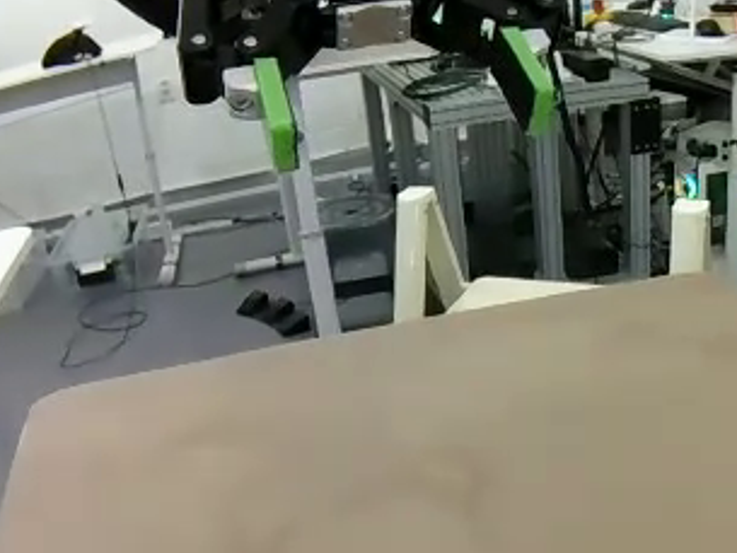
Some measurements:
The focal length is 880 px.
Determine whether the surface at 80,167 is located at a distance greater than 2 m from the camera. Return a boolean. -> true
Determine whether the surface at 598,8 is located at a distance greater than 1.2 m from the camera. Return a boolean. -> true
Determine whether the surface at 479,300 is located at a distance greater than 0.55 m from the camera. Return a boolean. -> true
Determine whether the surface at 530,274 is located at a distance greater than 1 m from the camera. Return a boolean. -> true
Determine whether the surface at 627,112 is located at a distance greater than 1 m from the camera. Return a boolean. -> true
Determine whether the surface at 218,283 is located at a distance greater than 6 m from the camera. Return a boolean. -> false
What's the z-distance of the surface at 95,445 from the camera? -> roughly 0.61 m
